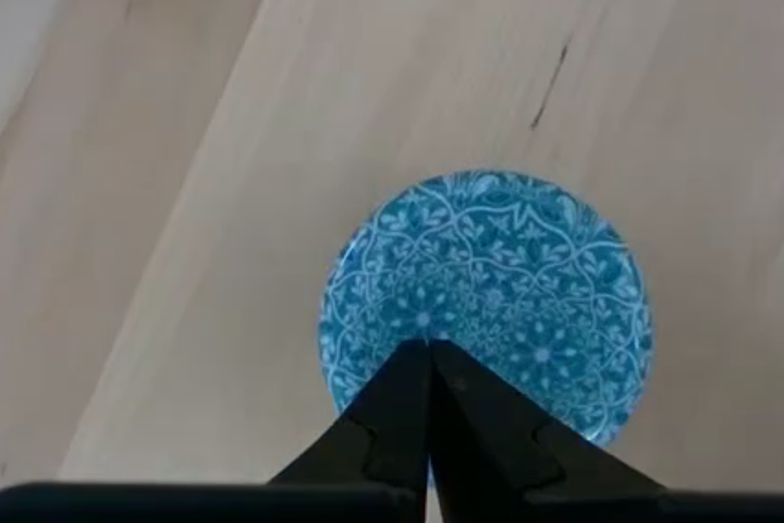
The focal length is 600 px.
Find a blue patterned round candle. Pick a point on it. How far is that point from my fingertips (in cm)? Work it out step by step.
Where the fingertips would meet: pixel (423, 367), depth ≈ 11.0 cm
Blue patterned round candle: pixel (486, 264), depth ≈ 10.4 cm
Ahead = object depth - fingertip depth = 10.4 - 11.0 = -0.6 cm
Right of the fingertips ≈ 1.1 cm
Down from the fingertips ≈ -1.9 cm
Total distance = √(ahead² + right² + down²) = √((-0.6)² + 1.1² + (-1.9)²) = 2.3 cm
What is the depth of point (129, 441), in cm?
14.5
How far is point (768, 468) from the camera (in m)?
0.135
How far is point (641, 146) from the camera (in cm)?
13.4
